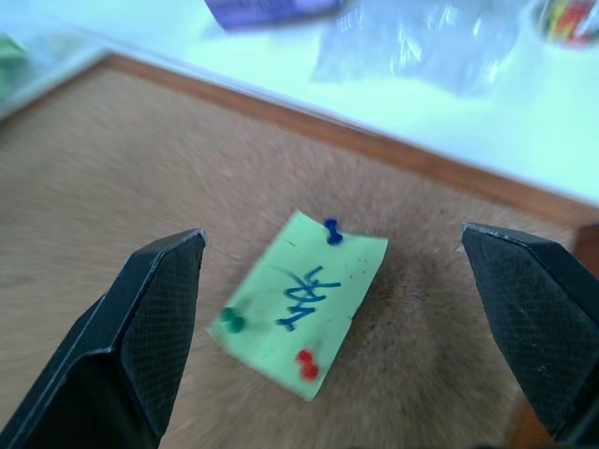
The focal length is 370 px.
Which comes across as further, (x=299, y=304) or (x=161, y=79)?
(x=161, y=79)

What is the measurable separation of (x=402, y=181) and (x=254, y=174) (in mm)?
79

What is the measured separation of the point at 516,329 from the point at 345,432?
0.229ft

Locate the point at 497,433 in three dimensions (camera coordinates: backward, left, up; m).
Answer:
(-0.115, -0.064, -0.066)

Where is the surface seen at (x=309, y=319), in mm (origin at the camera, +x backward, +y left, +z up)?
(-146, -6, -37)

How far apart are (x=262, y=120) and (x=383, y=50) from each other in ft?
0.359

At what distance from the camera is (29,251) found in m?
0.188

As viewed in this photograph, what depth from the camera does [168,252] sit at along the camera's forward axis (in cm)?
8.0

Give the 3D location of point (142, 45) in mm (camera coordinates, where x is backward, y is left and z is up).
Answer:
(-337, 140, 166)

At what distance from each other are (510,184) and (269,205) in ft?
0.388

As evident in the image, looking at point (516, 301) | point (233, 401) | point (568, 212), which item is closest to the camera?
point (516, 301)

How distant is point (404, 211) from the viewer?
175mm

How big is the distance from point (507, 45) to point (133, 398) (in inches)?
12.12

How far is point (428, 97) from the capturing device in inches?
9.19

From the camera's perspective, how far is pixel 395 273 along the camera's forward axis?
15.5 cm

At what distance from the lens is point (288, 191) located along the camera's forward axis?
192mm

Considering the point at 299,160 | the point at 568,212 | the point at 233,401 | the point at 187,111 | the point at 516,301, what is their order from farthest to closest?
the point at 187,111, the point at 299,160, the point at 568,212, the point at 233,401, the point at 516,301

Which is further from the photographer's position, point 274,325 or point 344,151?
point 344,151

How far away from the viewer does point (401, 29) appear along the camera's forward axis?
0.883 ft

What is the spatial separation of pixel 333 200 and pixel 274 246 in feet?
0.128

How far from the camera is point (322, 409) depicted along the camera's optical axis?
0.412ft

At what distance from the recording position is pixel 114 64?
31.2 cm

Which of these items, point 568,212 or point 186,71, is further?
point 186,71
